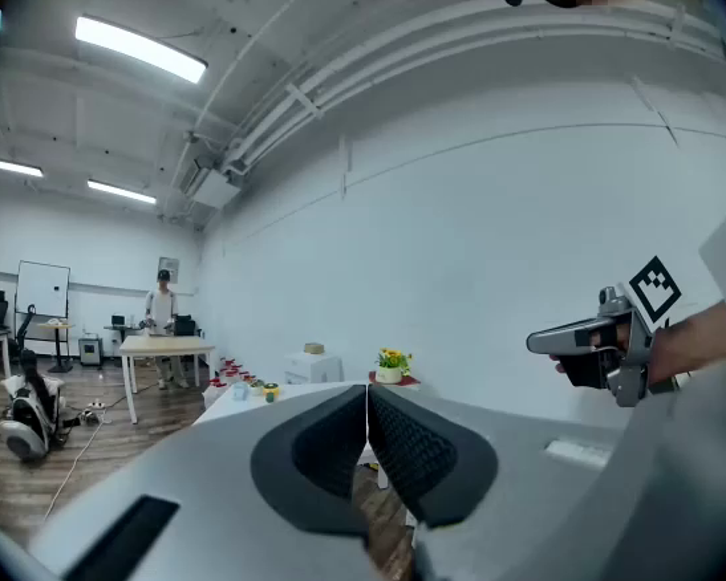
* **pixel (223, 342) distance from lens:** 288.6 centimeters.
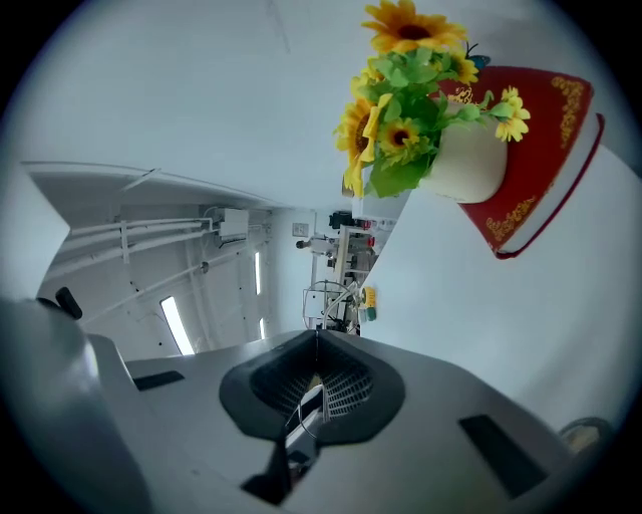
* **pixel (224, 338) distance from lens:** 348.0 centimeters.
